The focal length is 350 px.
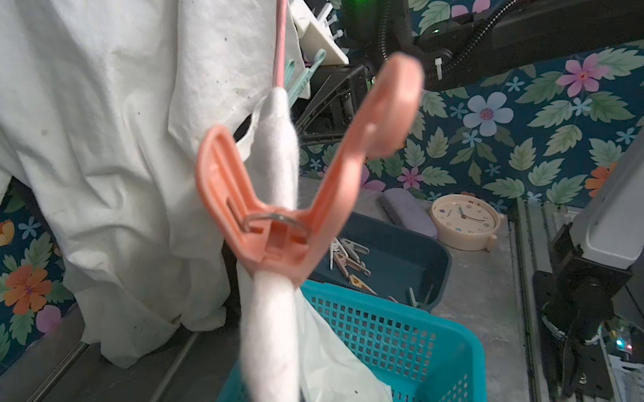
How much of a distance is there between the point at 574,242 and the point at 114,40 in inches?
22.08

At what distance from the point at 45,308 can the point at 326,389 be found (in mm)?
487

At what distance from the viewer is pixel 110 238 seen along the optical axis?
0.381m

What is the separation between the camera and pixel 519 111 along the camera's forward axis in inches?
29.68

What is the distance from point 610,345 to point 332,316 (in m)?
0.414

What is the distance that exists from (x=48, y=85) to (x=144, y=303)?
272 mm

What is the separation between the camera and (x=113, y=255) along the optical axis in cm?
39.3

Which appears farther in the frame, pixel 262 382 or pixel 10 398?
pixel 10 398

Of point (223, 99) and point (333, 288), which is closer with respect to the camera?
point (223, 99)

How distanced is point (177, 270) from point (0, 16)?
31.4 cm

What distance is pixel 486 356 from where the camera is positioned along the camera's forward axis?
21.44 inches

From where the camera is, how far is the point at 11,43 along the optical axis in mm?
288

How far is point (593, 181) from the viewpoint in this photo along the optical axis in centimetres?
78.3

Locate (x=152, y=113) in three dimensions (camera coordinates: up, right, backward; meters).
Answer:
(0.079, -0.164, -0.316)

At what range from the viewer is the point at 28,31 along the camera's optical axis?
288 millimetres

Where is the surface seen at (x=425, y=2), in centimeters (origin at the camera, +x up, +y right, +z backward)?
(35.3, 19.1, -68.6)

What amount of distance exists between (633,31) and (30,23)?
1.772 ft

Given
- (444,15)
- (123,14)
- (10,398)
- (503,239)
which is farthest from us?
(503,239)

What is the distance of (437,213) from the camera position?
2.479 feet

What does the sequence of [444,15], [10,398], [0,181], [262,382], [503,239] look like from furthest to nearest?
[503,239] → [444,15] → [10,398] → [0,181] → [262,382]

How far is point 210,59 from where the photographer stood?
0.300 m

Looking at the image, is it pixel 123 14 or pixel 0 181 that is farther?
pixel 0 181

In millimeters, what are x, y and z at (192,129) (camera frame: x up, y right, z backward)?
(65, -127, -325)
